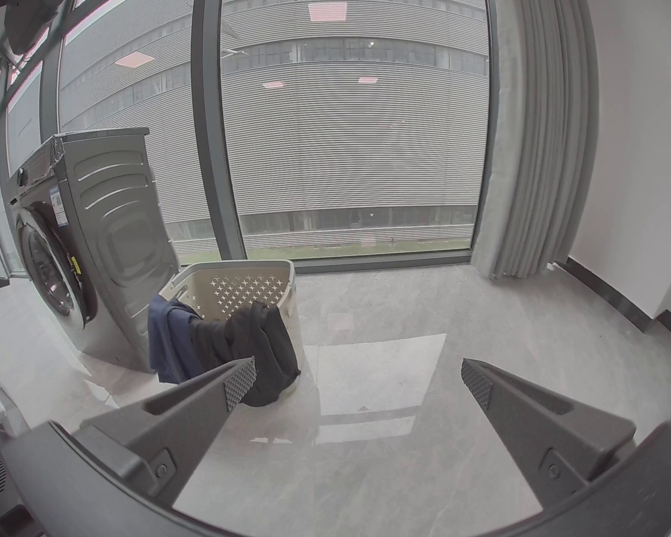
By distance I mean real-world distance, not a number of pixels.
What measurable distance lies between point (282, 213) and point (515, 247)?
1.265 metres

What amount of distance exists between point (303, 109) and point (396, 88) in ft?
1.544

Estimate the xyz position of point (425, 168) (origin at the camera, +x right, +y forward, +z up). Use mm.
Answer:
(480, 1076, 533)

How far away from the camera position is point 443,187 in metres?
1.126

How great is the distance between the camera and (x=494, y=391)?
2.99 inches

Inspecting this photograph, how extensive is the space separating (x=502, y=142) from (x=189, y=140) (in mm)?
1553

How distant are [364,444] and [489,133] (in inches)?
58.98

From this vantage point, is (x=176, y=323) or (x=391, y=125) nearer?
(x=176, y=323)

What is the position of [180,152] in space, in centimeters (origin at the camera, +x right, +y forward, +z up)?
(-84.1, 97.4, 59.5)

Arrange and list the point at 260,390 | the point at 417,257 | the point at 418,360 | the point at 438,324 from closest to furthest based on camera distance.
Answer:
the point at 260,390 → the point at 418,360 → the point at 438,324 → the point at 417,257

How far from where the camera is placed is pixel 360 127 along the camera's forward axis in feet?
3.183

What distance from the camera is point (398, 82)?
0.851 meters

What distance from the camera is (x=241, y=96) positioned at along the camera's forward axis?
0.871m

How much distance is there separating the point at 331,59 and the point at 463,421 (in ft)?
4.930

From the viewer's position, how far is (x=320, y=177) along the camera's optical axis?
1.094m

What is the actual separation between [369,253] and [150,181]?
1.136 metres

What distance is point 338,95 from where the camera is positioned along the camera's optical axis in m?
0.889

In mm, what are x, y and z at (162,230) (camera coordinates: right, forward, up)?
(-692, 766, 139)

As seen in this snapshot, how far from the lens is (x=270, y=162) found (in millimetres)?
1049

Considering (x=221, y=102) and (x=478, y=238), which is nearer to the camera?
(x=221, y=102)

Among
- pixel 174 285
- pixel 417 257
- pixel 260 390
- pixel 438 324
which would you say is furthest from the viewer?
pixel 417 257

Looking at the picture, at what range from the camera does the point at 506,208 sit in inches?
34.12

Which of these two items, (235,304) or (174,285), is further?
(235,304)
